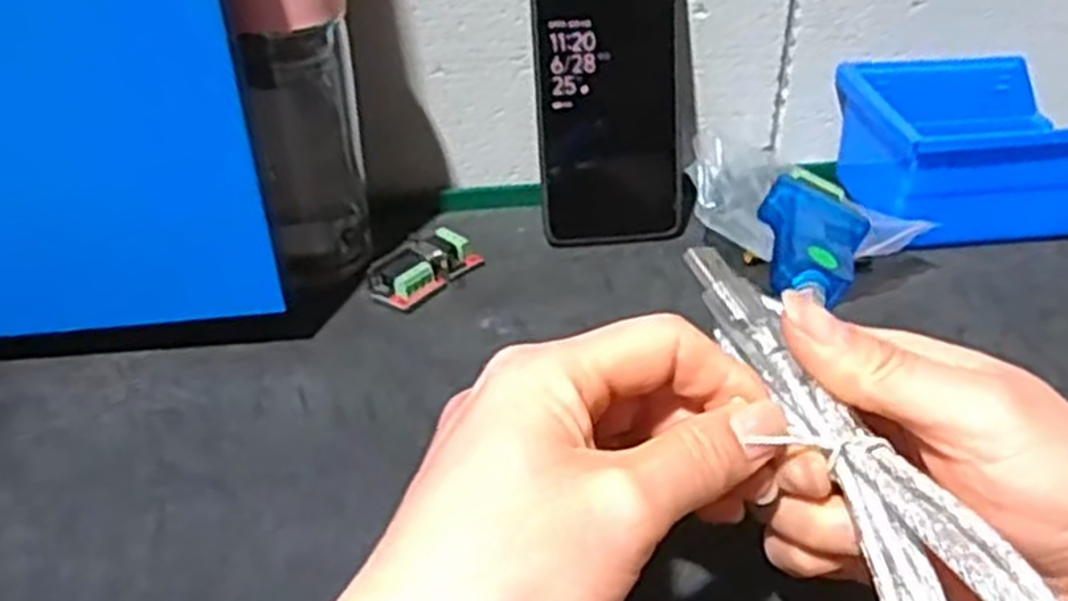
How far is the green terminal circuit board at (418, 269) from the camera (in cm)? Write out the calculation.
Edges: (372, 299), (467, 238)
True size ≈ 5.9 cm
Size in pixels = √((467 − 372)² + (299 − 238)²) = 113 px
Focal length ≈ 960 px
Depth = focal length × true size ÷ size in pixels = 960 × 5.9 ÷ 113 = 50.1 cm
